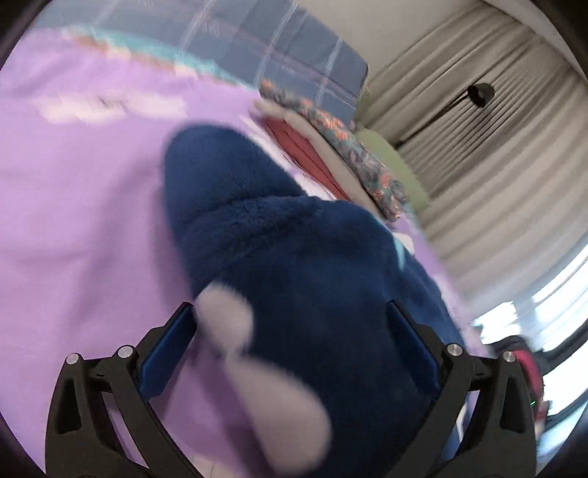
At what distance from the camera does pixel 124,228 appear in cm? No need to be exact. 9 centimeters.
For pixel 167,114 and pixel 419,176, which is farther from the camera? Pixel 419,176.
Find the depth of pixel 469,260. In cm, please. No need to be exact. 90 centimeters.
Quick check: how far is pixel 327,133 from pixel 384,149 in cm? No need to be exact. 87 centimeters.
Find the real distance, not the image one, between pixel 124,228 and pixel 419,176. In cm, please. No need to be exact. 128 centimeters.
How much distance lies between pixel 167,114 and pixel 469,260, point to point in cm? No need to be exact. 129 centimeters.
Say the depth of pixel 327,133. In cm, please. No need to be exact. 29 centimeters.
